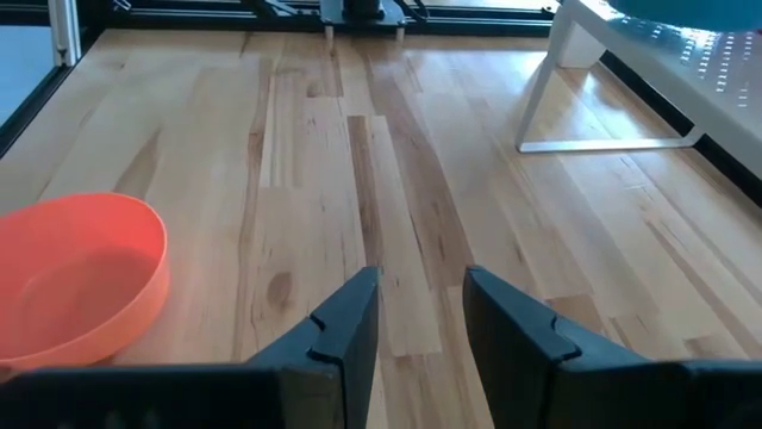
To center the gripper on the blue bowl located at (723, 22), go left or right? Right
What's the horizontal offset of the orange mini bowl located at (83, 242) from the tool tip in this view (m)? Left by 0.227 m
Which way, up or down in the wrist camera picture, should the jaws move so they point straight at the blue bowl located at (723, 22)? Up
how much further does the gripper need to advance to be level with the blue bowl located at (723, 22)
Give it in m. Around 0.154 m
Tool tip moves 0.08 m along its heading. Still short of the orange mini bowl located at (83, 242) afterwards? Yes
